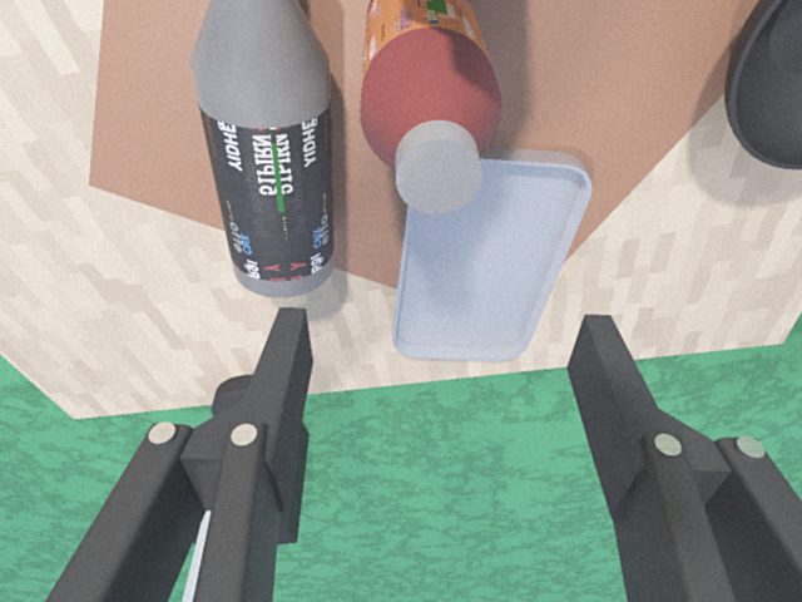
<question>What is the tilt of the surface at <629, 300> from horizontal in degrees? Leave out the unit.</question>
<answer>0</answer>
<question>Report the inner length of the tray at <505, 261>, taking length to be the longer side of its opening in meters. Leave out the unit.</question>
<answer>0.20</answer>
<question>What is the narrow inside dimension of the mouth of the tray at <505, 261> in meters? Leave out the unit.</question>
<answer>0.12</answer>
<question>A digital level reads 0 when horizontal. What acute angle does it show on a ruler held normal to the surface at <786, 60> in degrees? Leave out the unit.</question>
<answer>90</answer>
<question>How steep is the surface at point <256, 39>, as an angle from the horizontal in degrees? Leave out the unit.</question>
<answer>30</answer>
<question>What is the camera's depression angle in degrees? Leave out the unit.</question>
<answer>44</answer>
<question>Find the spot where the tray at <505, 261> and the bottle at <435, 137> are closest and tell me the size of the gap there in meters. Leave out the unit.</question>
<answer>0.04</answer>
